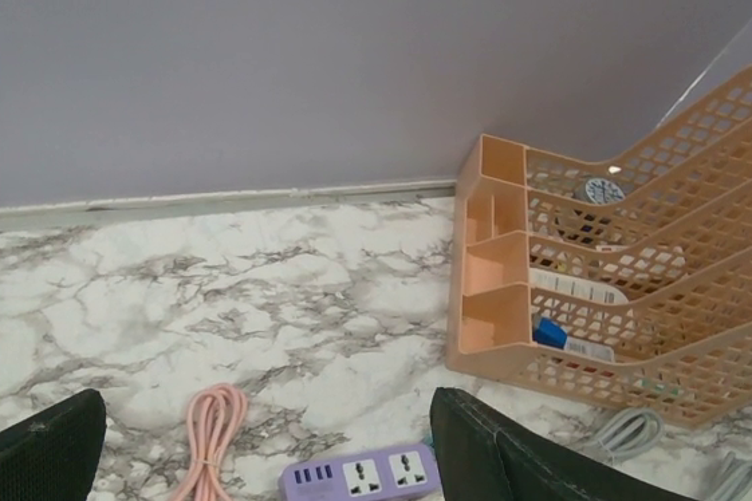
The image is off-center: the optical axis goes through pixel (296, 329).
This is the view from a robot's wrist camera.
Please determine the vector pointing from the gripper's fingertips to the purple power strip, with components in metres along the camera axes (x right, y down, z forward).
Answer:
(0.042, 0.134, 0.418)
